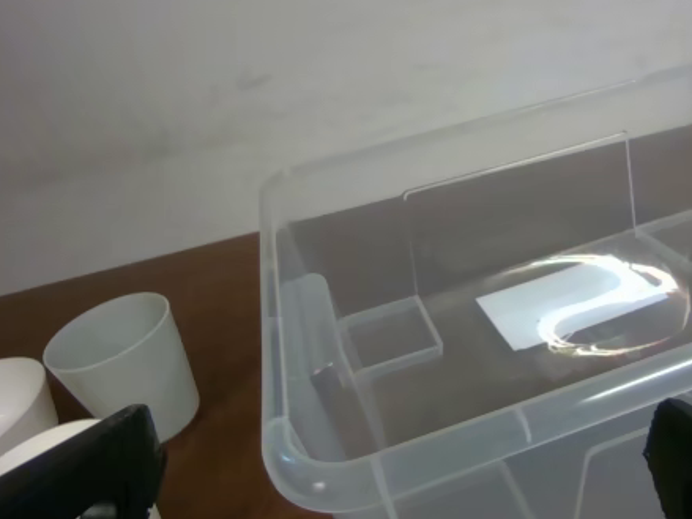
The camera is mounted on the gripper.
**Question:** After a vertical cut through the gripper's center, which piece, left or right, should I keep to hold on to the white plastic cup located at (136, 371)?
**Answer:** left

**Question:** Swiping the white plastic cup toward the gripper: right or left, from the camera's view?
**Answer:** right

